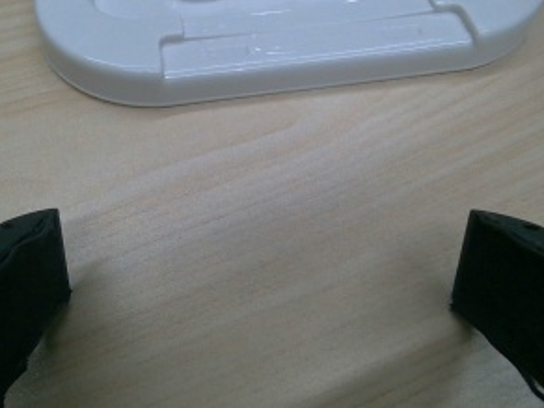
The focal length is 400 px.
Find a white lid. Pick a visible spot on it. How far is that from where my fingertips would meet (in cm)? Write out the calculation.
Where the fingertips would meet: pixel (260, 228), depth ≈ 11.2 cm
White lid: pixel (155, 41), depth ≈ 11.7 cm
Forward = object depth − fingertip depth = 11.7 − 11.2 = 0.5 cm
Right of the fingertips ≈ -3.0 cm
Down from the fingertips ≈ -5.4 cm
Total distance = √(forward² + right² + down²) = √(0.5² + (-3.0)² + (-5.4)²) = 6.2 cm
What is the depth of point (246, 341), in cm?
9.2
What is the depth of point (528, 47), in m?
0.132
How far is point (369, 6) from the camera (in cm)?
12.7
